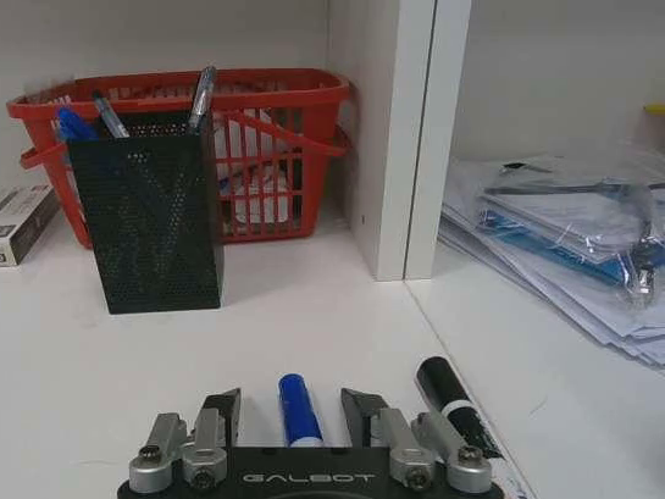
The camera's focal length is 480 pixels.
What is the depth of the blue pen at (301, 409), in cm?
20.1
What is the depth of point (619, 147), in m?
0.526
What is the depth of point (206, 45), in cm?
45.6
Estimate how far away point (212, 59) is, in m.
0.461
